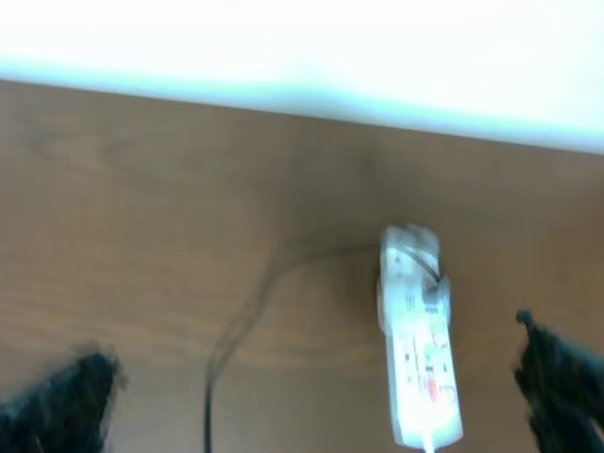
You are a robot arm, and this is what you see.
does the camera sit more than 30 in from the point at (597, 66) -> no
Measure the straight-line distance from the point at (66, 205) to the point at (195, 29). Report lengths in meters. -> 0.254
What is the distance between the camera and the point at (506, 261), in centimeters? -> 50.5
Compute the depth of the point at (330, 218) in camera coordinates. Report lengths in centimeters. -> 49.9
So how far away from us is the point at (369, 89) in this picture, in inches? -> 21.7
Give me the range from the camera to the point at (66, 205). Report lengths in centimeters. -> 46.1
